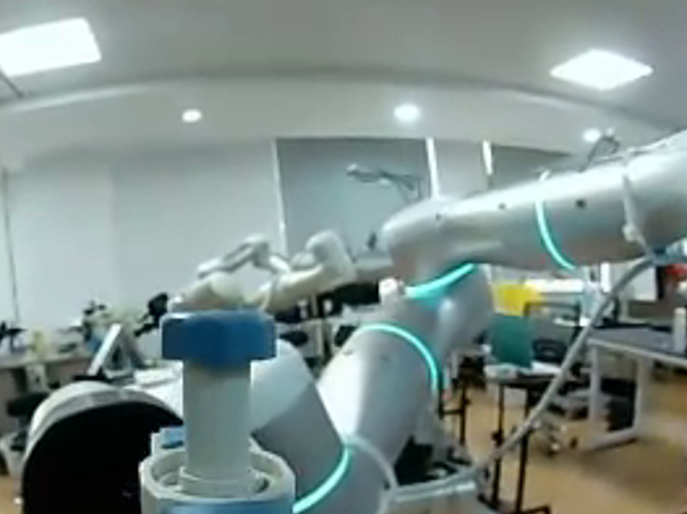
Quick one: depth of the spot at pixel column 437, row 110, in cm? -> 475.3 centimetres.
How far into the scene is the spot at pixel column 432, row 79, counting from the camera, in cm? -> 409.6 centimetres.
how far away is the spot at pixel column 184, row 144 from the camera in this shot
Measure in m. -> 5.175 metres.
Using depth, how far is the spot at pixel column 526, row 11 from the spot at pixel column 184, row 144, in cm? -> 345.0 centimetres.
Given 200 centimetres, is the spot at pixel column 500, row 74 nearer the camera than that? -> No.
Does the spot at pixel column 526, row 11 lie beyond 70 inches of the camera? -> Yes.
